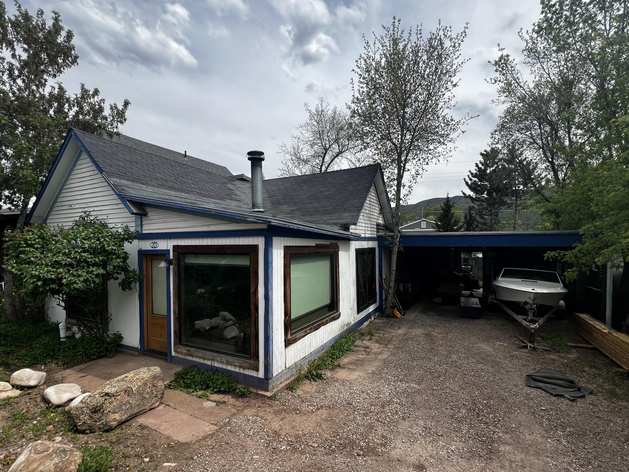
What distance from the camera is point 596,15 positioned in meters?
11.3

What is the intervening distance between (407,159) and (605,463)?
9.14m

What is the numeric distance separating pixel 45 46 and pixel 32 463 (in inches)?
444

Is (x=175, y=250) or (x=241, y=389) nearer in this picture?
(x=241, y=389)

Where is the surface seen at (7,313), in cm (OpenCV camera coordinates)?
(-882, 227, 886)

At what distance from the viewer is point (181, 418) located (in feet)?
13.8

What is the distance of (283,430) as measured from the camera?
391 centimetres

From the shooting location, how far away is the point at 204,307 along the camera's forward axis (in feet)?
18.3

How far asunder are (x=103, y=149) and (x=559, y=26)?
57.6 ft

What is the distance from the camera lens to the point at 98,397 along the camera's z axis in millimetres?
4024

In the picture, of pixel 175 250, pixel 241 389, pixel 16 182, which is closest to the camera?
pixel 241 389

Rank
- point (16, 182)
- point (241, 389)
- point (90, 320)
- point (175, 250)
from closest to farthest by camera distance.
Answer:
point (241, 389) < point (175, 250) < point (90, 320) < point (16, 182)

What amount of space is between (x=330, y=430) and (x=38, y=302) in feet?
31.9

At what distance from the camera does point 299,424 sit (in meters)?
4.05

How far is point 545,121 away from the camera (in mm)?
14301

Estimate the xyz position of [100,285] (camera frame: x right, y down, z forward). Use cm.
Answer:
(-450, 107, 642)

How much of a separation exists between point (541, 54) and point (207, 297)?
1733 centimetres

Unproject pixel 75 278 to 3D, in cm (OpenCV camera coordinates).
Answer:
(-440, 81, 563)

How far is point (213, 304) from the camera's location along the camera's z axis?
550 centimetres

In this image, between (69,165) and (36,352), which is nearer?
(36,352)

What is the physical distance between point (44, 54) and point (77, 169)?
15.2 feet

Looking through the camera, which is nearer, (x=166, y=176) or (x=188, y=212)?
(x=188, y=212)

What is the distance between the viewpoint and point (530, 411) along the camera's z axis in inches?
166
